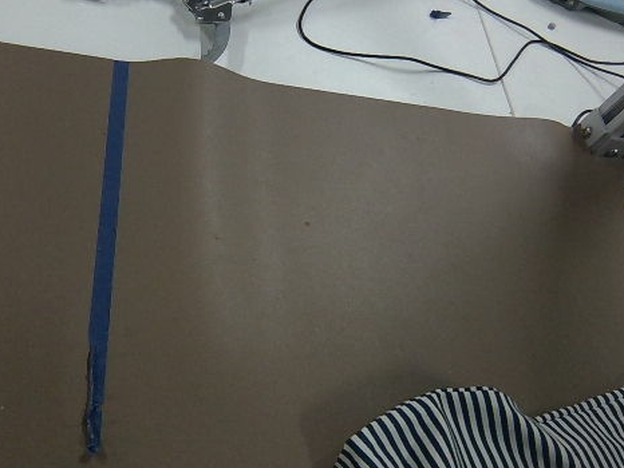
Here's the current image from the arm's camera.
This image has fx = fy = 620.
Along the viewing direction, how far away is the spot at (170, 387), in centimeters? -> About 31.8 cm
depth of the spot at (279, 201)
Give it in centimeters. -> About 39.7 cm
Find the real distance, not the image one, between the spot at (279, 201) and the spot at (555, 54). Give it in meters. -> About 0.525 m
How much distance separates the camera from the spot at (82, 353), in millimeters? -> About 312 mm
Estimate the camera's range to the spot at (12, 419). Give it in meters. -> About 0.287 m
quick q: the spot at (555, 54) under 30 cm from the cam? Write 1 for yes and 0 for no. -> 0
